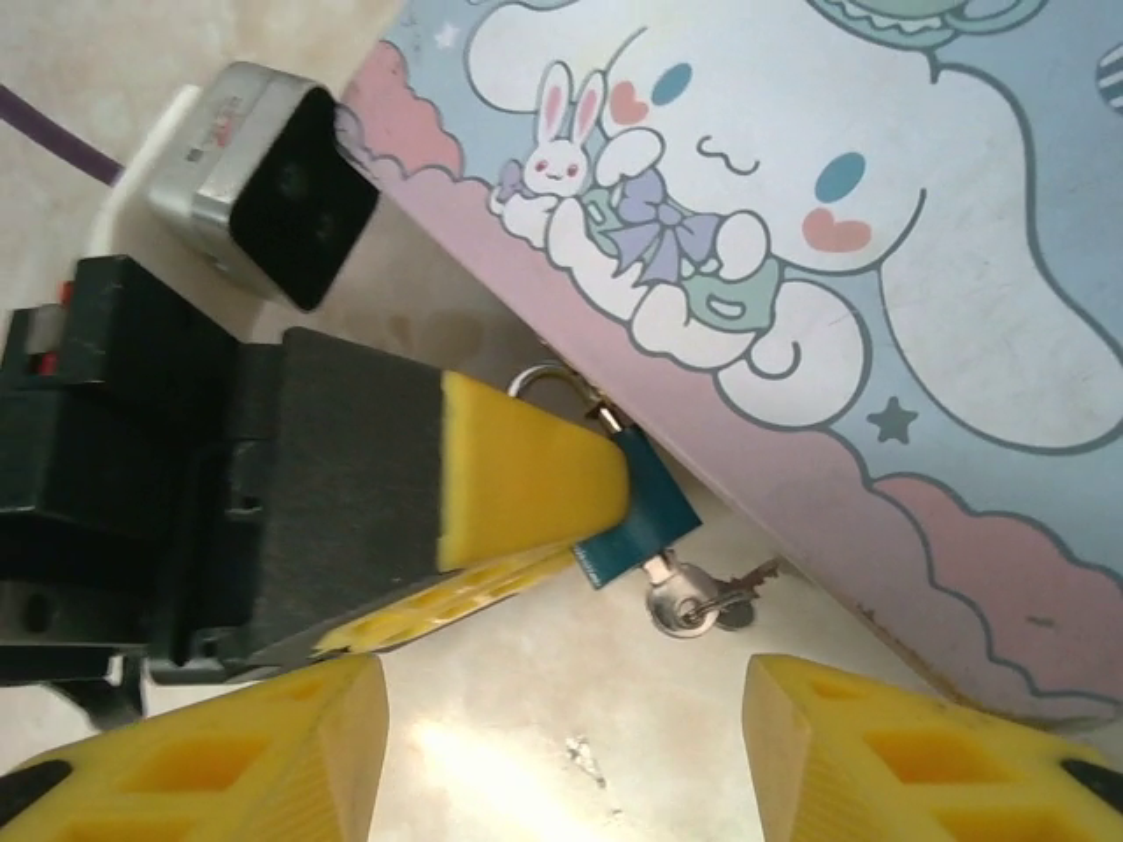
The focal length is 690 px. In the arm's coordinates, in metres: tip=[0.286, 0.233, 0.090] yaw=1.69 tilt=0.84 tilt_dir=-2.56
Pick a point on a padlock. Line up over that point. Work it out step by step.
Padlock: at (660, 518)
Spot straight below the gripper: (716, 660)
Offset right in the image ≈ 0.002 m
Offset up in the image ≈ 0.028 m
Image right, in the arm's axes = (cos(yaw), sin(yaw)) = (cos(1.69), sin(1.69)) = (-0.119, 0.993)
Image up, in the arm's axes = (-sin(yaw), cos(yaw)) = (-0.993, -0.119)
Move = offset right · image right + offset up · image up = 0.002 · (-0.119, 0.993) + 0.028 · (-0.993, -0.119) = (-0.028, -0.001) m
New position = tip + move = (0.286, 0.233) + (-0.028, -0.001) = (0.258, 0.232) m
Distance to move = √((-0.028)² + (-0.001)²) = 0.028 m
Lined up to begin with (within 0.02 m)? 0.028 ≥ 0.02, so no
